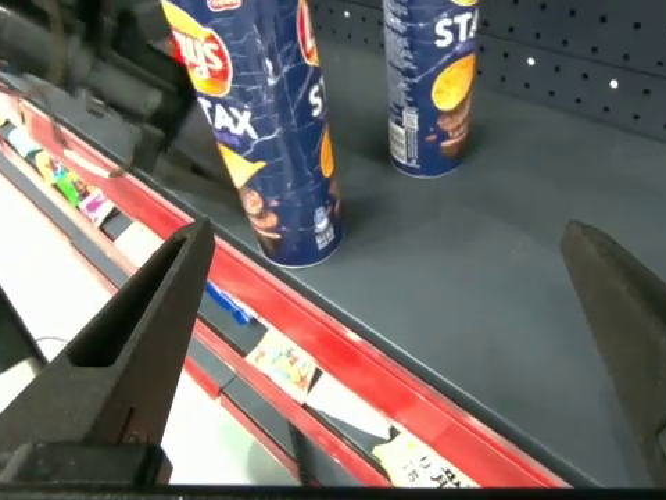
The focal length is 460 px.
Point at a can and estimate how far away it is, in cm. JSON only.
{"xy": [246, 39], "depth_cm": 19.8}
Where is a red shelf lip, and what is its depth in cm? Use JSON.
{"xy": [498, 465], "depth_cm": 24.0}
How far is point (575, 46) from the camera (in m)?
0.379
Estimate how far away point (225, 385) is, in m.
1.152
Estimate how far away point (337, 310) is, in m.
0.300
